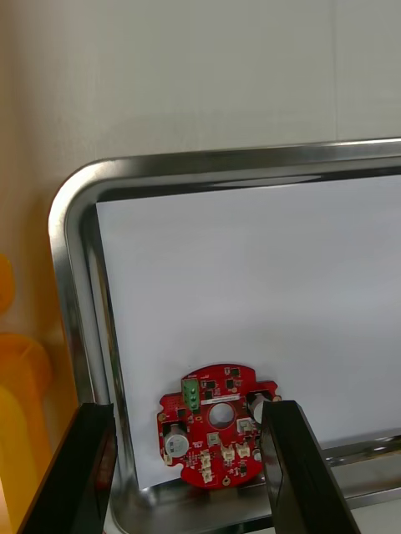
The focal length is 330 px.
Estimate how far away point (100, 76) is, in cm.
19.6
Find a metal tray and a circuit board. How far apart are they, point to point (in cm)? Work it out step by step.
Metal tray: pixel (75, 239), depth ≈ 18.8 cm
Circuit board: pixel (212, 425), depth ≈ 23.4 cm
Gap in the image plane ≈ 15.4 cm
Depth gap = 23.4 − 18.8 = 4.6 cm
Straight-line distance = √(gap in the image plane² + depth gap²) = √(15.4² + 4.6²) = 16.1 cm
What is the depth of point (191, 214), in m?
0.213
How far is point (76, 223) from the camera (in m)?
0.188
